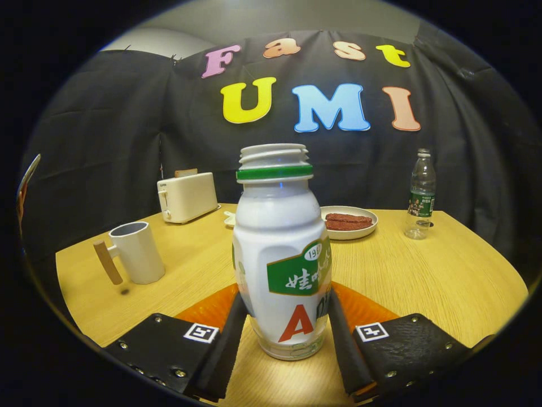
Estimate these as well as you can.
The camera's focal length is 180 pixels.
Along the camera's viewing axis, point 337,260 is 293 millimeters out.
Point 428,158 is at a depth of 278 millimeters.
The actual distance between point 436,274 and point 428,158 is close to 274 millimeters.
